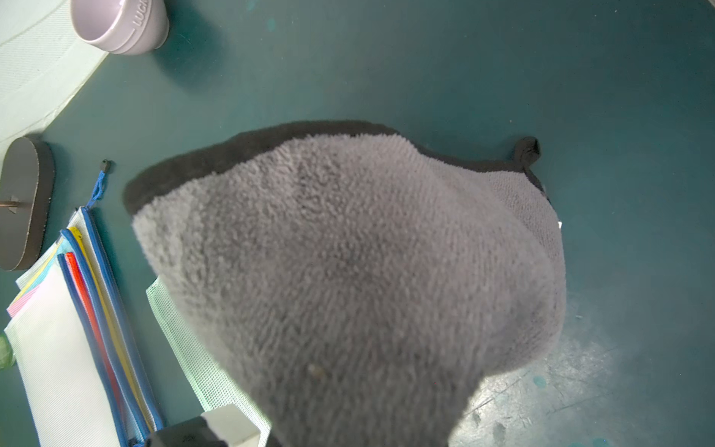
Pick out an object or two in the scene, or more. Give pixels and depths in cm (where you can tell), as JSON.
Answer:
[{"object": "grey terry cloth", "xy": [350, 272]}, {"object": "lilac bowl", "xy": [117, 23], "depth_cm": 30.1}]

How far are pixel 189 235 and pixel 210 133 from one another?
34.1 cm

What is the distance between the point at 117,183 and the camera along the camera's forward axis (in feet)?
1.295

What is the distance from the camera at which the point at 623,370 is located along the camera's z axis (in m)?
0.195

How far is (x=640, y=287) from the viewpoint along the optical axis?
19.3cm

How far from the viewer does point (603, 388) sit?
19.8 centimetres

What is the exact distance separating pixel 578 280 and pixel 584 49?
177mm

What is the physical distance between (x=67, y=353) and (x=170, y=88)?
418mm

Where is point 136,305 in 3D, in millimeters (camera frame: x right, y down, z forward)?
(-318, 110, 371)

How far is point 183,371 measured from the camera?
1.104 feet

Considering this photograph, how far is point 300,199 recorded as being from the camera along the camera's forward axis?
0.199ft

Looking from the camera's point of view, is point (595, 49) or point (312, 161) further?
point (595, 49)

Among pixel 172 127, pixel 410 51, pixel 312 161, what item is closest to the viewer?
pixel 312 161

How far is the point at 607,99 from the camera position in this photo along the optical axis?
0.204 meters

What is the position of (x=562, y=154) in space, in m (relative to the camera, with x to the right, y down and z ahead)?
(0.172, -0.054, 0.212)

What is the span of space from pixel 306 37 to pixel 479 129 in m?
0.216

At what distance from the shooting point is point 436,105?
0.243 m

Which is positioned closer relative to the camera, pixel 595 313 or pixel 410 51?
pixel 595 313
